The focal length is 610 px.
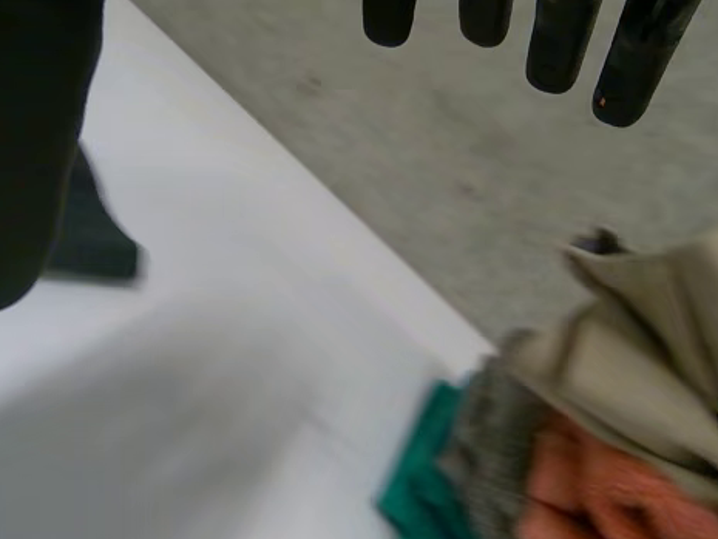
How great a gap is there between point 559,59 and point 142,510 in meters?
0.20

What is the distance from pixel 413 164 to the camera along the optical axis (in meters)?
0.67

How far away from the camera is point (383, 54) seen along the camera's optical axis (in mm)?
643

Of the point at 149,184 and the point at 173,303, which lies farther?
the point at 149,184

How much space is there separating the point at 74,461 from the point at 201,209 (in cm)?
23.1

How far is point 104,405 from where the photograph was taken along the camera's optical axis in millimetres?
234

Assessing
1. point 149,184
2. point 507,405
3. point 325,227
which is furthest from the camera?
point 325,227

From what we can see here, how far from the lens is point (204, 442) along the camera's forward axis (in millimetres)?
258

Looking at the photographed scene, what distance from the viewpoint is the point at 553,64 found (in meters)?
0.14

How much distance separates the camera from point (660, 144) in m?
0.62

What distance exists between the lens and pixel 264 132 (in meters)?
0.67

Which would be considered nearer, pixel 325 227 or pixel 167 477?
pixel 167 477

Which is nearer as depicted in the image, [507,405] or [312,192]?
[507,405]

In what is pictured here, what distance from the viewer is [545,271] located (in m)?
0.67

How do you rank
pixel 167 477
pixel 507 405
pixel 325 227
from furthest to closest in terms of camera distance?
1. pixel 325 227
2. pixel 507 405
3. pixel 167 477

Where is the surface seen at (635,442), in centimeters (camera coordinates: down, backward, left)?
(6.0, -21.0, -9.6)

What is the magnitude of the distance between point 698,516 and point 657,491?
1.4 cm

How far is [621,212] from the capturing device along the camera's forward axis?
641mm

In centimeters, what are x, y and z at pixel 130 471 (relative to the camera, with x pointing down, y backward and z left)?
(7.3, -22.1, 8.2)

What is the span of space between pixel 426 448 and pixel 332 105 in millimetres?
450

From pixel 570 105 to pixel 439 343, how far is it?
11.14 inches

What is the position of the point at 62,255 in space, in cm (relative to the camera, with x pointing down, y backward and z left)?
(-0.6, -27.9, 13.6)

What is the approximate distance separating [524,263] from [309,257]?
28.7 centimetres
